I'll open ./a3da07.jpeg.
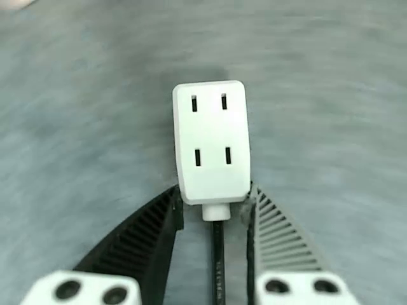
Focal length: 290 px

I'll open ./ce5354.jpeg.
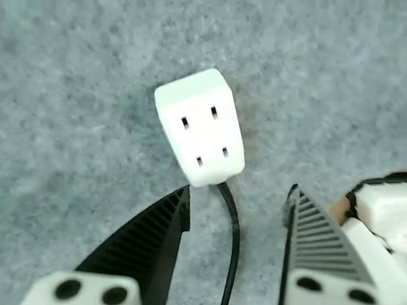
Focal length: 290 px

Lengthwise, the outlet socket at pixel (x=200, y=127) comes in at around 5 centimetres.
